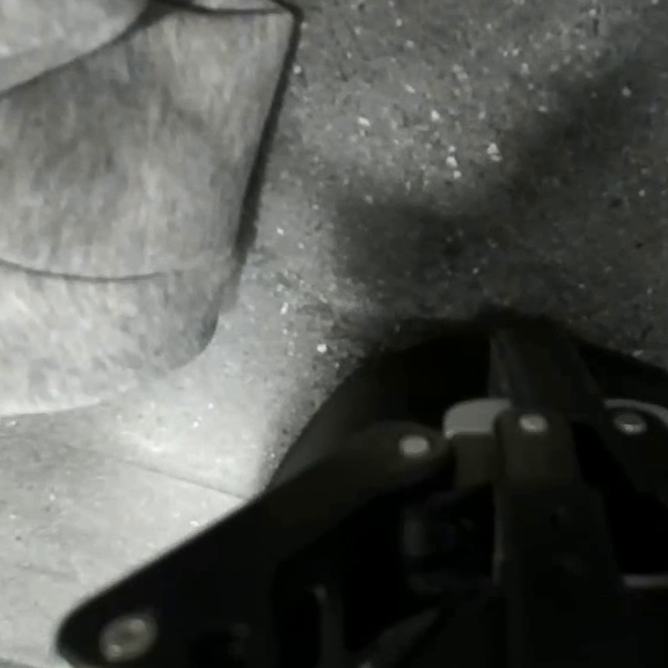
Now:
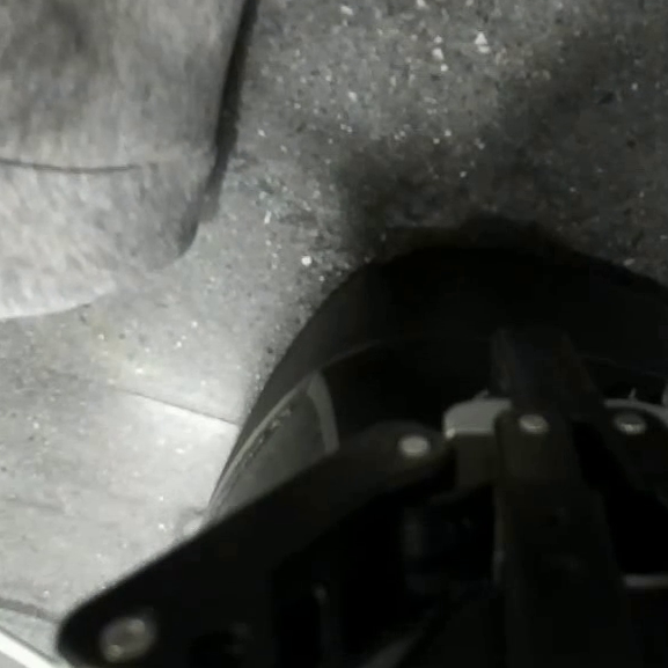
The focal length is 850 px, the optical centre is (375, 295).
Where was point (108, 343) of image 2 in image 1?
[126, 422]
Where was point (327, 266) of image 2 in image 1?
[342, 354]
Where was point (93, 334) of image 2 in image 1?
[112, 413]
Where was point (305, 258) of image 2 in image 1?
[320, 346]
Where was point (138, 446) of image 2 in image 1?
[152, 518]
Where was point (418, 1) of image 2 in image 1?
[433, 114]
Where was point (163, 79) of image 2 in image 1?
[189, 195]
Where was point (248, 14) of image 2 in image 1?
[269, 126]
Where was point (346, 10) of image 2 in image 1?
[363, 122]
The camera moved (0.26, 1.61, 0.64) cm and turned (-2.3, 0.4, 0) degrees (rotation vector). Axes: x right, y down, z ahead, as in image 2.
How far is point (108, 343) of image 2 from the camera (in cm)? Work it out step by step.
In image 1: (126, 422)
Lens distortion: small
Without the rotation = (126, 422) rotated by (2.3, -0.4, 0) degrees = (121, 388)
Shift in y = 388 - 343 = 45 px
Pixels from centre = 388 - 295 = 93 px
Depth = (focal length · move down - pixels from centre · move ahead) / shift = (850 · 1.61 - 93 · 0.64) / 45 = (1368.5 - 59.52) / 45 = 1308.98 / 45 = 29.1 cm
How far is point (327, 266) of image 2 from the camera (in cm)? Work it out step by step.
In image 1: (342, 354)
Lens distortion: small
Without the rotation = (342, 354) rotated by (2.3, -0.4, 0) degrees = (336, 320)
Shift in y = 320 - 266 = 54 px
Pixels from centre = 320 - 295 = 25 px
Depth = (focal length · move down - pixels from centre · move ahead) / shift = (850 · 1.61 - 25 · 0.64) / 54 = (1368.5 - 16) / 54 = 1352.5 / 54 = 25.0 cm
